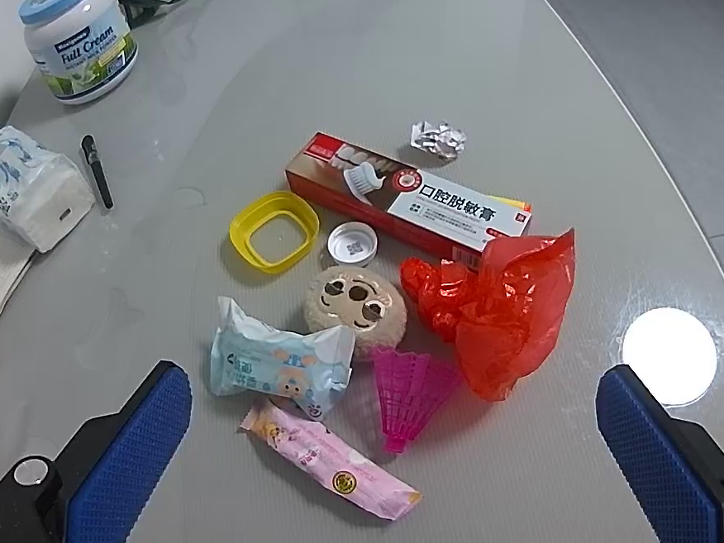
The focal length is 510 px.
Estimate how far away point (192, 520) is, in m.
0.296
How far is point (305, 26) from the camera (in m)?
0.644
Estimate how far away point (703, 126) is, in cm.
151.6
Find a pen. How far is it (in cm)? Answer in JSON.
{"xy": [97, 170], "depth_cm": 49.6}
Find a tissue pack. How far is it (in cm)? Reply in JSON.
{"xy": [27, 189], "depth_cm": 39.7}
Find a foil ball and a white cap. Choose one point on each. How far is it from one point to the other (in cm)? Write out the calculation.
Foil ball: at (438, 140), depth ~ 46.2 cm
White cap: at (354, 245), depth ~ 42.3 cm
Offset across the image ~ 12.1 cm
Depth offset = 46.2 - 42.3 = 3.9 cm
Total distance = sqrt(offset across the image**2 + depth offset**2) = sqrt(12.1**2 + 3.9**2) = 12.7 cm
